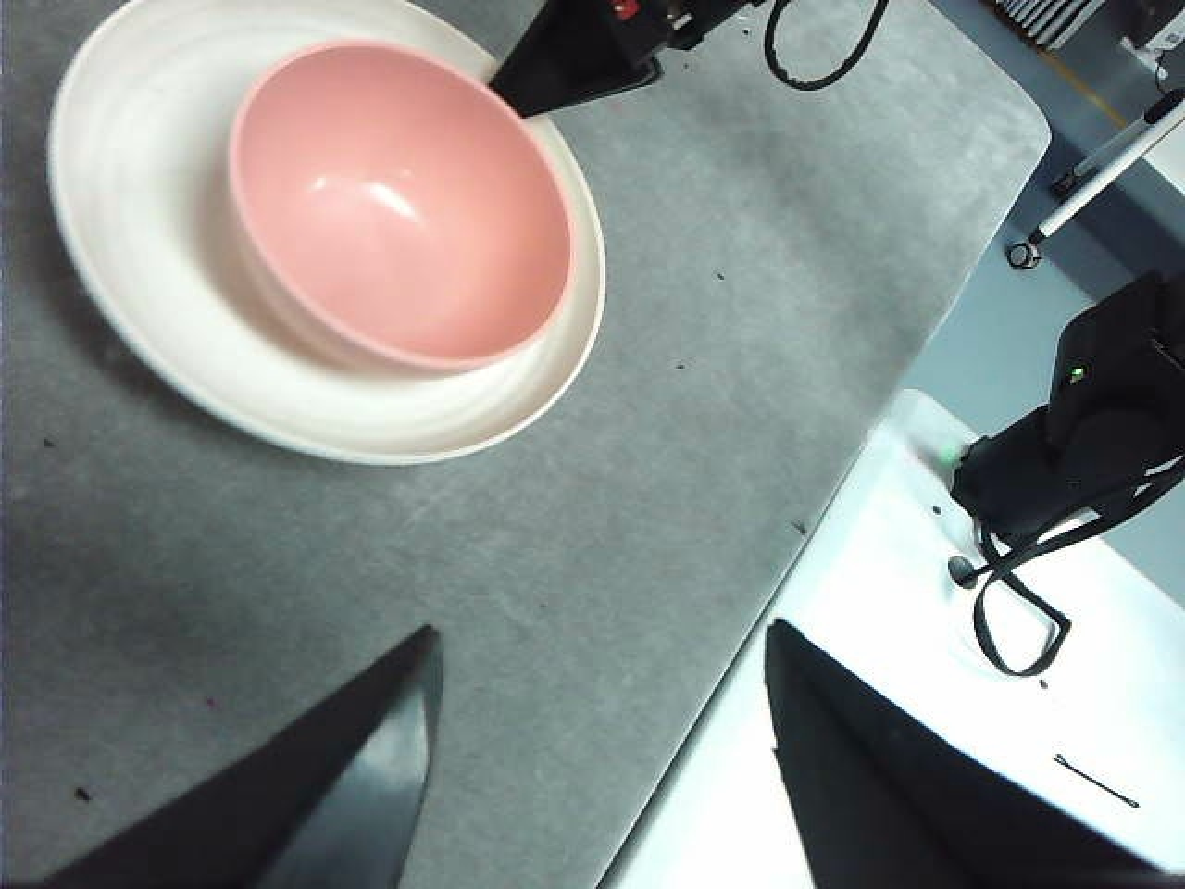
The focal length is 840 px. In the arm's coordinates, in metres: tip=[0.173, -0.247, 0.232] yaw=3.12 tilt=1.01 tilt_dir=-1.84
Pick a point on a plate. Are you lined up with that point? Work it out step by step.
Plate: at (169, 315)
Spot straight below the gripper: (381, 866)
Error right in the picture ~ -0.111 m
Error up in the picture ~ 0.175 m
Picture right, in the arm's axes = (cos(yaw), sin(yaw)) = (cos(3.12), sin(3.12)) = (-1.000, 0.022)
Picture up, in the arm's axes = (-sin(yaw), cos(yaw)) = (-0.022, -1.000)
Move = error right * picture right + error up * picture up = -0.111 * (-1.000, 0.022) + 0.175 * (-0.022, -1.000) = (0.107, -0.177) m
Target = tip + move = (0.173, -0.247) + (0.107, -0.177) = (0.280, -0.424) m
Length of the move = sqrt(0.107**2 + (-0.177)**2) = 0.207 m
Lined up (within 0.02 m)? 0.207 >= 0.02, so no
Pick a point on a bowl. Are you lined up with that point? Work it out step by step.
Bowl: at (399, 206)
Spot straight below the gripper: (381, 866)
Error right in the picture ~ -0.039 m (measured parallel to the ground, though from here the point appears right of the landing spot)
Error up in the picture ~ 0.270 m
Picture right, in the arm's axes = (cos(yaw), sin(yaw)) = (cos(3.12), sin(3.12)) = (-1.000, 0.022)
Picture up, in the arm's axes = (-sin(yaw), cos(yaw)) = (-0.022, -1.000)
Move = error right * picture right + error up * picture up = -0.039 * (-1.000, 0.022) + 0.270 * (-0.022, -1.000) = (0.033, -0.271) m
Target = tip + move = (0.173, -0.247) + (0.033, -0.271) = (0.206, -0.518) m
Length of the move = sqrt(0.033**2 + (-0.271)**2) = 0.273 m
Lined up (within 0.02 m)? 0.273 >= 0.02, so no
